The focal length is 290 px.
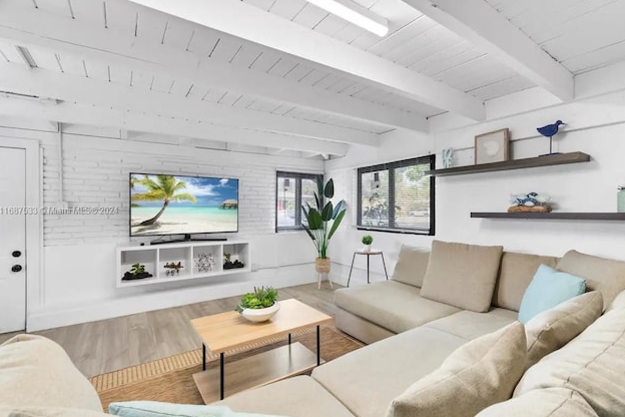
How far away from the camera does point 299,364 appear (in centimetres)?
228

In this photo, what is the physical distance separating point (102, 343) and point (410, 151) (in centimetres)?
402

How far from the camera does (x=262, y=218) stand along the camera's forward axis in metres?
4.94

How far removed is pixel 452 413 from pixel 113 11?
234cm

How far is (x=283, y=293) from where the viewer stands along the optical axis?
4.47m

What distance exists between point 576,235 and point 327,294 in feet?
9.88

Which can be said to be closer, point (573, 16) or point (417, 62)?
point (573, 16)

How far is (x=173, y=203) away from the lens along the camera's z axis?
155 inches

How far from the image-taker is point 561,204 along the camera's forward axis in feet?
8.29

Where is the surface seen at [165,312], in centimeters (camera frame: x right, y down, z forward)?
(-184, 130, 366)

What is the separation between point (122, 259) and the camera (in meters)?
3.76

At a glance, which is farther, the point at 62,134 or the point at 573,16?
the point at 62,134

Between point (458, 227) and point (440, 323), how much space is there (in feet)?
4.80

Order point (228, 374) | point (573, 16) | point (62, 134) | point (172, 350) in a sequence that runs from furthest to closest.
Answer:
point (62, 134)
point (172, 350)
point (228, 374)
point (573, 16)

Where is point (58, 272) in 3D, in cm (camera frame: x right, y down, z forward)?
(-299, 75, 343)

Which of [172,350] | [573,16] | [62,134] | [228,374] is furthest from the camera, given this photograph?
[62,134]

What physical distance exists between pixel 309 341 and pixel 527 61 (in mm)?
2805

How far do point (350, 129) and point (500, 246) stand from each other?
2.28 metres

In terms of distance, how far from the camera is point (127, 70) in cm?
230

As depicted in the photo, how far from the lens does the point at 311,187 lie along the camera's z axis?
5492mm

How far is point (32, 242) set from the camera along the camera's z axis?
10.8 ft

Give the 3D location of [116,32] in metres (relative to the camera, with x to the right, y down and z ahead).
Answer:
(-1.20, -1.08, 1.81)

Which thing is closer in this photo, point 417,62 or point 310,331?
point 417,62
